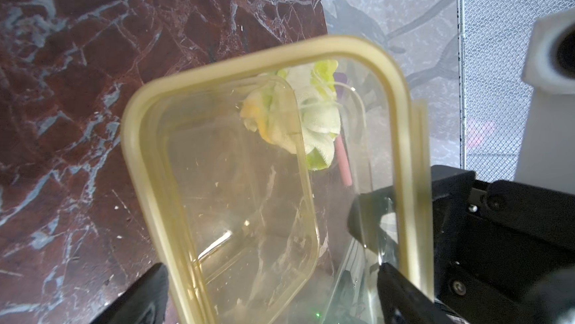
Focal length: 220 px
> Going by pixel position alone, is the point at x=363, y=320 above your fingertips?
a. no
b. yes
a
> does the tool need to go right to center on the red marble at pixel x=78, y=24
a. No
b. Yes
a
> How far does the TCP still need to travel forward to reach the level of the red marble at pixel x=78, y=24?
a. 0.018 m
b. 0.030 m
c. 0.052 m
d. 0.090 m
d
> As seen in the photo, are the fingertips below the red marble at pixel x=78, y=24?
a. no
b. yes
b
